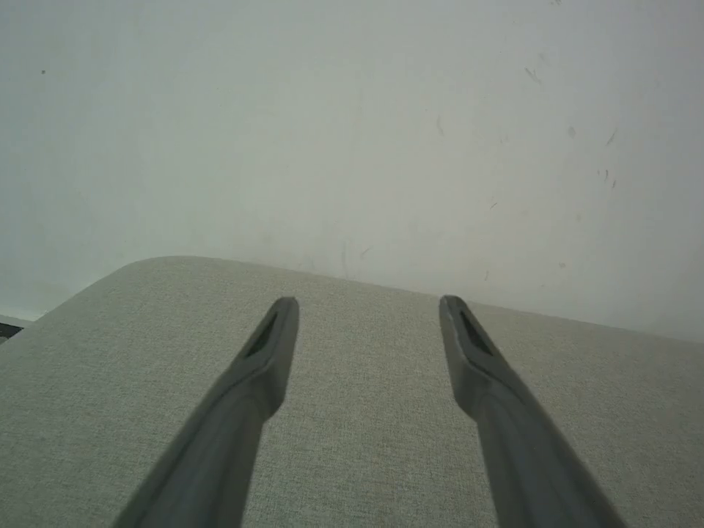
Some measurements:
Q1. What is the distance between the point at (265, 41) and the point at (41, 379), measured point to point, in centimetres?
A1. About 50 cm.

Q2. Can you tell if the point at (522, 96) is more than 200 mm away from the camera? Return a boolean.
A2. True

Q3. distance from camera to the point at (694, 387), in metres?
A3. About 0.38 m.

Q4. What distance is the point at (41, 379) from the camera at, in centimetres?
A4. About 31 cm.

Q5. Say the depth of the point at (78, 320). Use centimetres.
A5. About 39 cm.

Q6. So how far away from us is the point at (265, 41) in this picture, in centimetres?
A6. About 54 cm.

